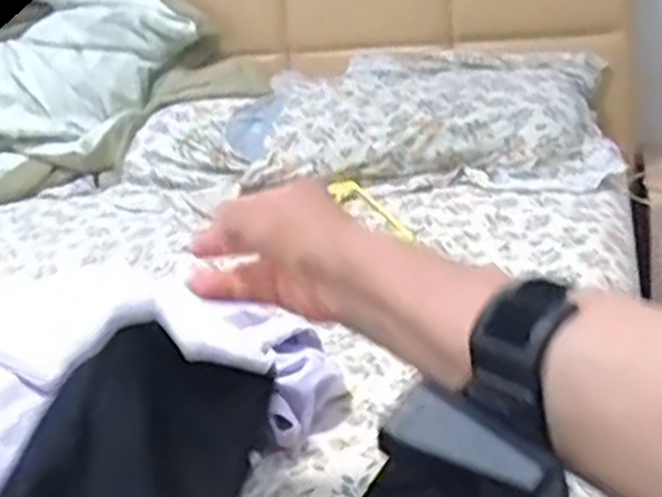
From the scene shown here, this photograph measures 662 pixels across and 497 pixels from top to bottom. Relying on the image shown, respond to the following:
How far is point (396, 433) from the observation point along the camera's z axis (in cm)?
34.3

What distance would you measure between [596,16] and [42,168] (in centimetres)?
92.9

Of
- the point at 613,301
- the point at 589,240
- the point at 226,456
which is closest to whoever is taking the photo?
the point at 613,301

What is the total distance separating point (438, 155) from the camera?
123.6cm

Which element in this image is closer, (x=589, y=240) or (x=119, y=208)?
(x=589, y=240)

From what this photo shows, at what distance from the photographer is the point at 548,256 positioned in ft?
3.11

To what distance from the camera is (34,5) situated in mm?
1529

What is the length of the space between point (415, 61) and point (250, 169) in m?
0.39

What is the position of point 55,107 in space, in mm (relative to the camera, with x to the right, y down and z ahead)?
(-458, -235, 1508)

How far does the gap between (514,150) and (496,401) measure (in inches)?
35.85

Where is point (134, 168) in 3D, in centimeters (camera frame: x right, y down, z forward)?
(-29.3, -11.9, 134.9)

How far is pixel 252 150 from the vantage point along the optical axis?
128.3 cm

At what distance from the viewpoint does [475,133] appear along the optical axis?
122.4 centimetres

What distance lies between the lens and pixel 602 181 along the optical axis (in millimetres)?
1125

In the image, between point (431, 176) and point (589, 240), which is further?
point (431, 176)

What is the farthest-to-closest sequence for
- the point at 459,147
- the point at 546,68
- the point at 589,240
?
the point at 546,68, the point at 459,147, the point at 589,240

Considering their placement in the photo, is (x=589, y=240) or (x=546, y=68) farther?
(x=546, y=68)

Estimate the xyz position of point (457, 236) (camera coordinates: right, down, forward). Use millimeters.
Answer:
(148, -15, 1047)

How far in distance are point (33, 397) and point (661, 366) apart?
454mm

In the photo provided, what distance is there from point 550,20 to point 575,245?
675 millimetres

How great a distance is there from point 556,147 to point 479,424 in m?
0.92

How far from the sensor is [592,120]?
1.28 meters

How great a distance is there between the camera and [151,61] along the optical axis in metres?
1.56
